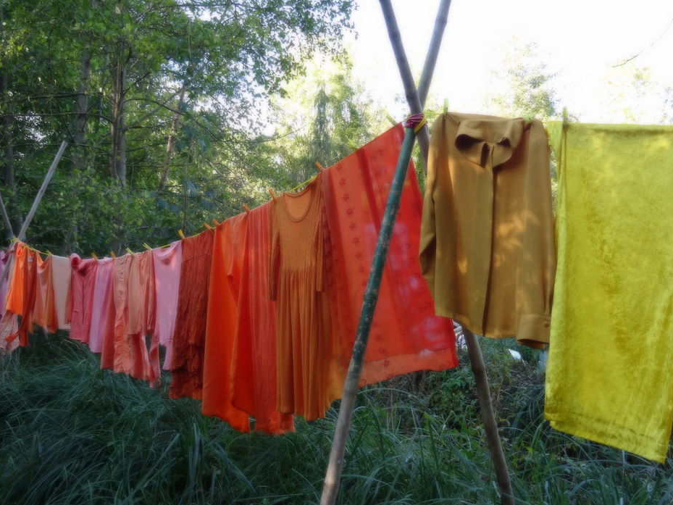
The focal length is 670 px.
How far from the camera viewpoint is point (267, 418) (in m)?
3.26

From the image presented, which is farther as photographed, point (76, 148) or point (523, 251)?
point (76, 148)

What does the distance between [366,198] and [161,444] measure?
2260 mm

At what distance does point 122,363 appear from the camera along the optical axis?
483 centimetres

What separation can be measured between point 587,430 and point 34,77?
9034 mm

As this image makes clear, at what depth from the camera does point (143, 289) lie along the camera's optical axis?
4681mm

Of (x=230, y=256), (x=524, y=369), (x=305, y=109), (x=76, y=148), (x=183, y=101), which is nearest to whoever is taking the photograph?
(x=230, y=256)

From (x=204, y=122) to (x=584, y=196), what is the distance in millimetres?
8862

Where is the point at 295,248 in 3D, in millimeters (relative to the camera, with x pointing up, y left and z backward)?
(19, 186, -3009)

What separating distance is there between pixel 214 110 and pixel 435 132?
9429 millimetres

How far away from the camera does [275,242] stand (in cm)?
314

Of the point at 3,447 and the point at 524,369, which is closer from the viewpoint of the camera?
the point at 3,447

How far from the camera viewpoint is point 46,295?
6.27 meters

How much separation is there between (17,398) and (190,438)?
215cm

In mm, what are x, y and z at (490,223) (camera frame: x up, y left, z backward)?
(89, -476, -2132)

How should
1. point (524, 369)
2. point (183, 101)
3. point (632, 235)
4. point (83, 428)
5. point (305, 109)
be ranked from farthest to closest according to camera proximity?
point (305, 109) → point (183, 101) → point (524, 369) → point (83, 428) → point (632, 235)

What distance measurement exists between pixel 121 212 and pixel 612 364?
21.5 ft

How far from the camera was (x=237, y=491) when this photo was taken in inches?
146

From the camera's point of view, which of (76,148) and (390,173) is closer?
(390,173)

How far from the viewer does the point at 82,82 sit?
8.53 metres

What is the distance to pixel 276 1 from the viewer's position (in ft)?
28.6

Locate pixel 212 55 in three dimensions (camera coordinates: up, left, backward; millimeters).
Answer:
(2329, 1471, -7983)

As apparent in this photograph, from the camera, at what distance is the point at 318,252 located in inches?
111
